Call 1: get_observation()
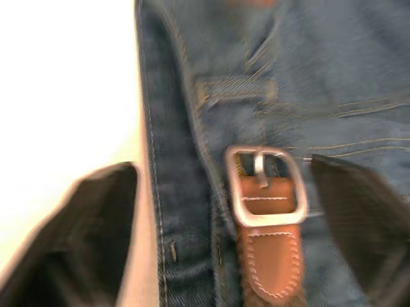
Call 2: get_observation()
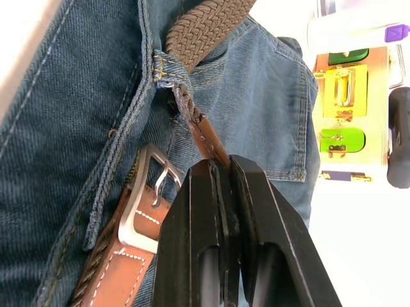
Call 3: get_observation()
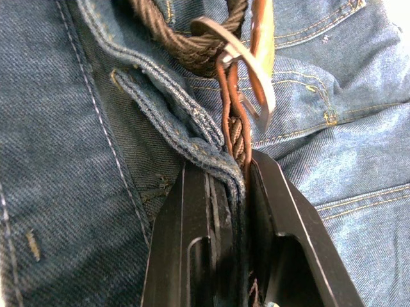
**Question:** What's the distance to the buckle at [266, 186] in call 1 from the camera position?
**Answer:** 11.3 centimetres

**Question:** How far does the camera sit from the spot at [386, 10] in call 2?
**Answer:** 36.2 centimetres

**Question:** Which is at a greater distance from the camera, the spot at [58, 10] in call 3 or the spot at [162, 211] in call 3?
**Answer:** the spot at [58, 10] in call 3

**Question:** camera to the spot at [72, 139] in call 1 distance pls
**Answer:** 11.8 centimetres

